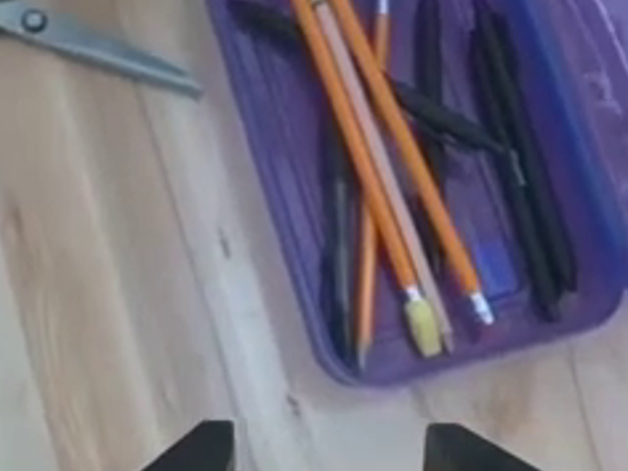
1. Checking: how far is the point at (501, 153) from the point at (240, 222)?
a. 125 millimeters b. 241 millimeters
a
2. distance camera the point at (302, 139)
a. 192 millimeters b. 580 millimeters c. 278 millimeters d. 401 millimeters
d
3. What's the distance to the point at (9, 211) from the camera position?
a. 1159 millimeters b. 365 millimeters c. 651 millimeters
b
4. Estimate how far from the lens the point at (240, 222) is.
a. 37 millimeters b. 81 millimeters c. 177 millimeters d. 387 millimeters
d
